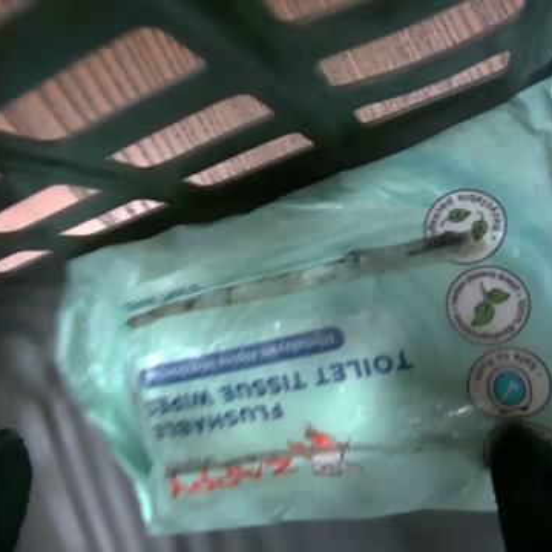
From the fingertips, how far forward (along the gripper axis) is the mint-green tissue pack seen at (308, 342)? 16 mm ahead.
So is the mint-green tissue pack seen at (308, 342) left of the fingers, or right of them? The mint-green tissue pack seen at (308, 342)? right.
